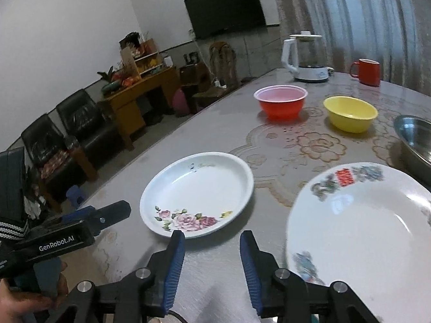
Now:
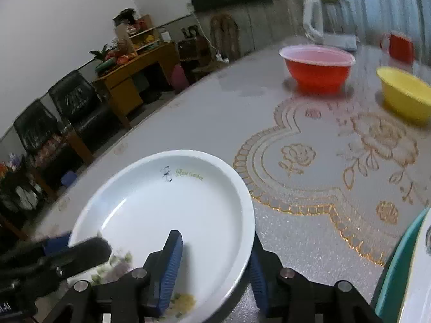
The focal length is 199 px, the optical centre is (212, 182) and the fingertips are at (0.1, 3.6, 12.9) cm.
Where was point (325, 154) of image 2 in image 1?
[272, 158]
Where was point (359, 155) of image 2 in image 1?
[295, 157]
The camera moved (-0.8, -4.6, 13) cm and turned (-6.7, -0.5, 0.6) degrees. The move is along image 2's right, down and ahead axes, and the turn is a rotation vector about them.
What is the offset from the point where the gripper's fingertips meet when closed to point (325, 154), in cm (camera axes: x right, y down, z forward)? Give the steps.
Match in image 1: (272, 158)
Lens distortion: too large to triangulate
Depth by eye ≈ 16.1 cm
Right of the camera ≈ 10.5 cm
Down from the camera ≈ -2.6 cm
Offset = (right, down, depth) − fingertips = (10.5, -2.6, 16.1) − (0.1, 3.6, 12.9) = (10.4, -6.2, 3.2) cm
Would the fingertips close on that exact spot? no
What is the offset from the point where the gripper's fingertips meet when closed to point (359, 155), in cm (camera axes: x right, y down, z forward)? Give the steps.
Match in image 1: (295, 157)
Lens distortion: too large to triangulate
Depth by eye ≈ 14.8 cm
Right of the camera ≈ 13.8 cm
Down from the camera ≈ -2.6 cm
Offset = (right, down, depth) − fingertips = (13.8, -2.6, 14.8) − (0.1, 3.6, 12.9) = (13.7, -6.2, 1.9) cm
Would the fingertips close on that exact spot? no
